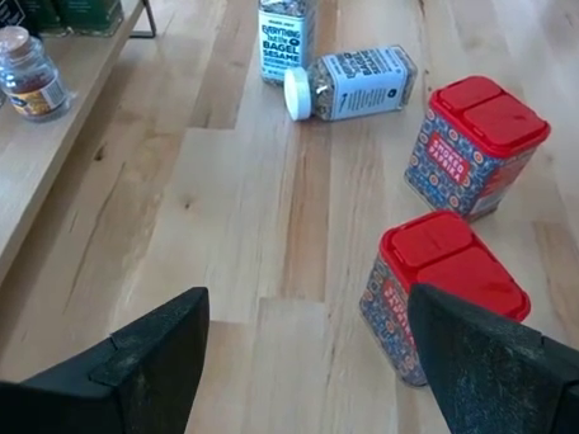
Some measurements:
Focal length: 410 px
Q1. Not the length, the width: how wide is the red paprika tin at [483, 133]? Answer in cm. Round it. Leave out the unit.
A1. 7

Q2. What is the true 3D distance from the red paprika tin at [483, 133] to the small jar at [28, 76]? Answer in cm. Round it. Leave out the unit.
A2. 31

